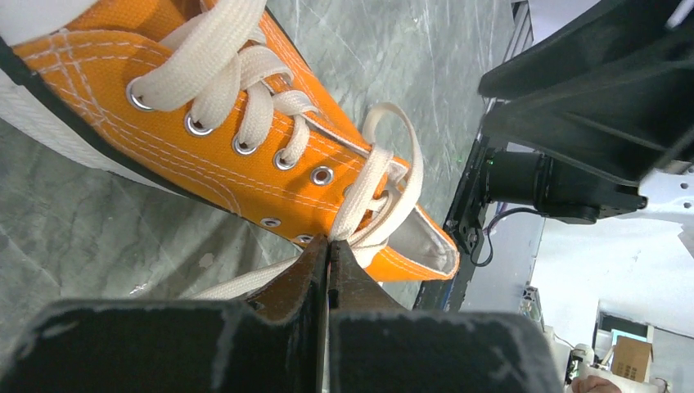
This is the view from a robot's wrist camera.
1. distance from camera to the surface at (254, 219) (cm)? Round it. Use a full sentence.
Judging by eye, the surface at (254, 219) is 14 centimetres from the camera.
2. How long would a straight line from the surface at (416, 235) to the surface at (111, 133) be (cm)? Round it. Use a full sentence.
The surface at (111, 133) lies at a distance from the surface at (416, 235) of about 15 centimetres.
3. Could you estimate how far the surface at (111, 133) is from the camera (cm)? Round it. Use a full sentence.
The camera is separated from the surface at (111, 133) by 10 centimetres.
